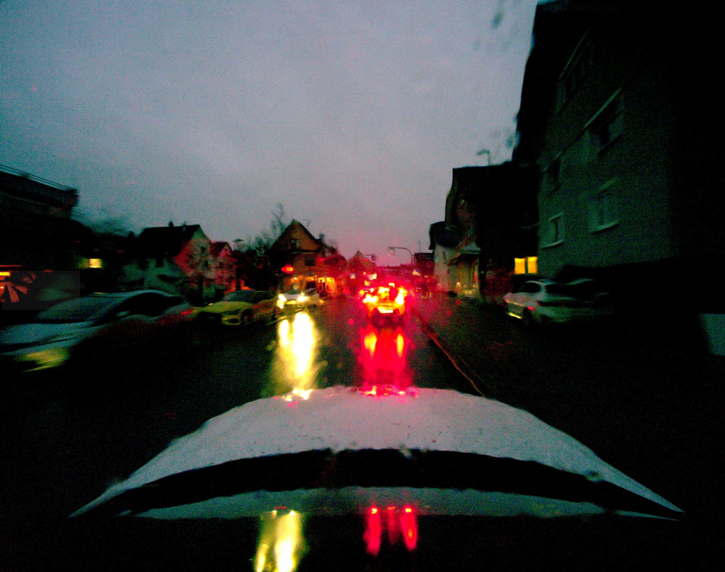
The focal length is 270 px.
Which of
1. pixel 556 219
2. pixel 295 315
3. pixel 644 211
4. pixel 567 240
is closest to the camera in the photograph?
pixel 644 211

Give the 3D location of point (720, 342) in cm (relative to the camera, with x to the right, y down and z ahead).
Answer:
(671, 108, 515)

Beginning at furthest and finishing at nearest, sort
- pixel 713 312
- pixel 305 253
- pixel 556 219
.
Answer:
pixel 305 253
pixel 556 219
pixel 713 312

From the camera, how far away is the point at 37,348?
471 cm

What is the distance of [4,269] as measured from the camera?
18.4 meters

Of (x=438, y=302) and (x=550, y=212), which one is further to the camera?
(x=438, y=302)

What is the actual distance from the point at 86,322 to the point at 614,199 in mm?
12755

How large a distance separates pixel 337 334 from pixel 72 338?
18.5 feet

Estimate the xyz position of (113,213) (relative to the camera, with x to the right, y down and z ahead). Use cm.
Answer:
(-989, -272, 1058)

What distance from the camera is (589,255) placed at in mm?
8689

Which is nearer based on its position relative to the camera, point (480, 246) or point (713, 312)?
point (713, 312)

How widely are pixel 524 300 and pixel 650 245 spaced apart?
9.82ft

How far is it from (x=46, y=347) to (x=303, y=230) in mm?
43170

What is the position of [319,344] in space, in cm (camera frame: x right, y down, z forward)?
(-123, 152, 692)

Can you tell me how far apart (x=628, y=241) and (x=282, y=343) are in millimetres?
9406

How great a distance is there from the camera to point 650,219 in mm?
6126

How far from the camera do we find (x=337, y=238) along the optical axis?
3027cm

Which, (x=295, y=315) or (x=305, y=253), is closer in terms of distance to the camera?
(x=295, y=315)

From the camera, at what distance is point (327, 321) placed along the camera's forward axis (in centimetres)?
1163

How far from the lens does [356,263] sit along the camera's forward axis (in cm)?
3978

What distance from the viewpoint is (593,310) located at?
21.8ft

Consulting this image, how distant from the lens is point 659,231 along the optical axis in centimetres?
591

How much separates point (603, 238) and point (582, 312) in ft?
9.64
